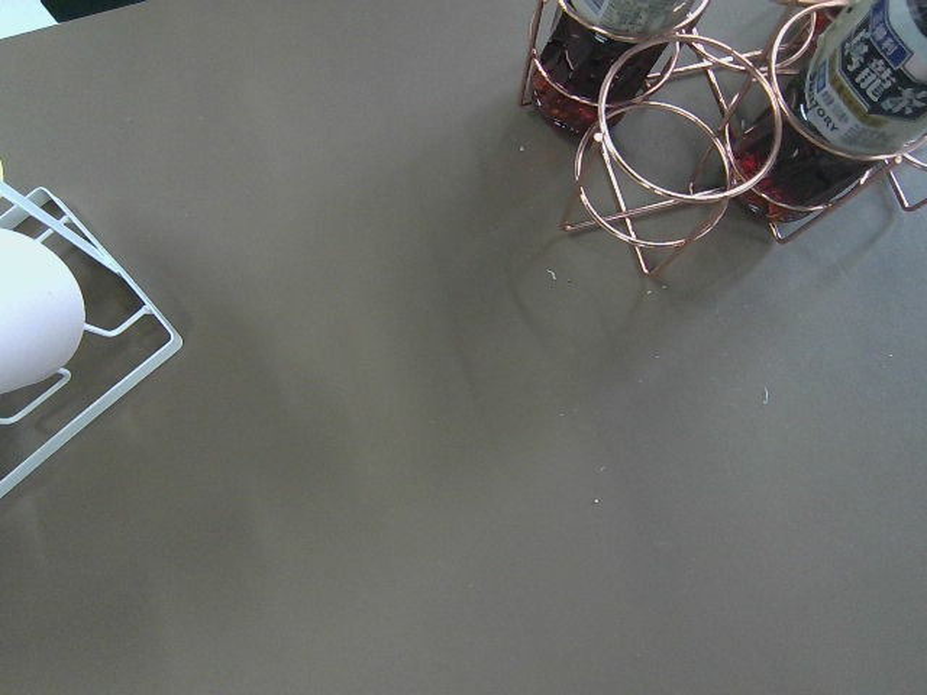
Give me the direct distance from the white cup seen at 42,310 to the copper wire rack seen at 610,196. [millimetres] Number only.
317

